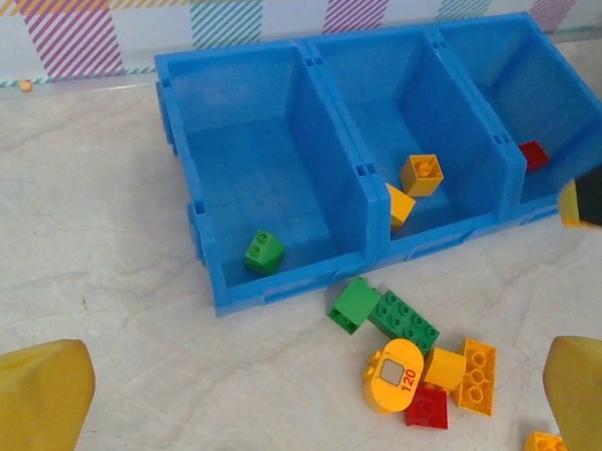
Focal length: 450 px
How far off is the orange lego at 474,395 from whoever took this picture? About 41.2 cm
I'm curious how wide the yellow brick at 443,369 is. About 3.6 cm
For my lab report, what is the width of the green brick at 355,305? About 3.2 cm
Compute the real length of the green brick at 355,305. About 4.7 cm
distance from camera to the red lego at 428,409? About 39.8 cm
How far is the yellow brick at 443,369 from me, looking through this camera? About 40.8 cm
